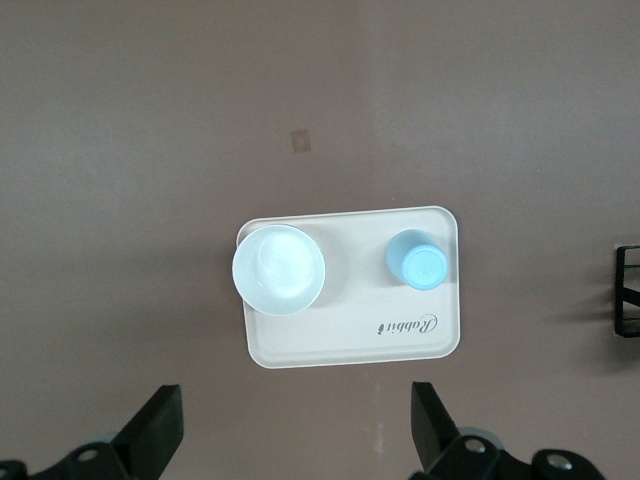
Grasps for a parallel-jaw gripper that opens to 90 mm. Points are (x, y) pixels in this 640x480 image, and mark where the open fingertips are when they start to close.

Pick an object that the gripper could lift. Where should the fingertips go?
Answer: [[395, 284], [438, 236]]

